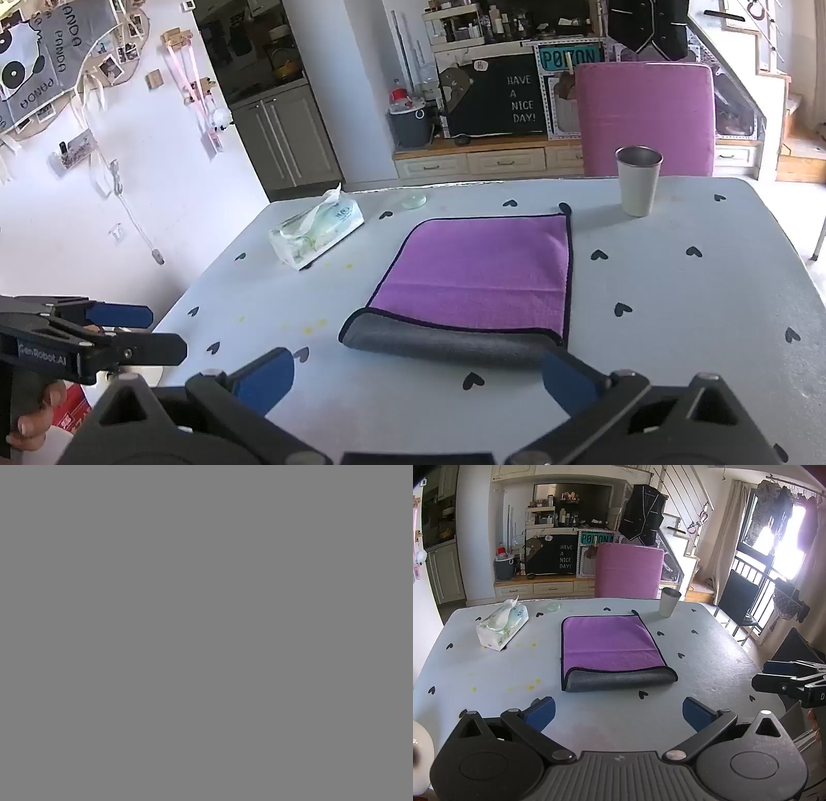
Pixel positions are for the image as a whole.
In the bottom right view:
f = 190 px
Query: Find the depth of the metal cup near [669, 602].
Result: The scene depth at the metal cup near [669, 602] is 28.3 inches.
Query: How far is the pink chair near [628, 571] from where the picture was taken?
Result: In this image, the depth of the pink chair near [628, 571] is roughly 77.7 inches.
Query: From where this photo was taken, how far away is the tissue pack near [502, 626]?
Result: The scene depth at the tissue pack near [502, 626] is 19.0 inches.
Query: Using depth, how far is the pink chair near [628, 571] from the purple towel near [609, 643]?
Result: The Euclidean distance from the pink chair near [628, 571] to the purple towel near [609, 643] measures 64.6 inches.
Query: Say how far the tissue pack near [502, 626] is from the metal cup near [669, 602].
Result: distance from the tissue pack near [502, 626] to the metal cup near [669, 602] is roughly 23.5 inches
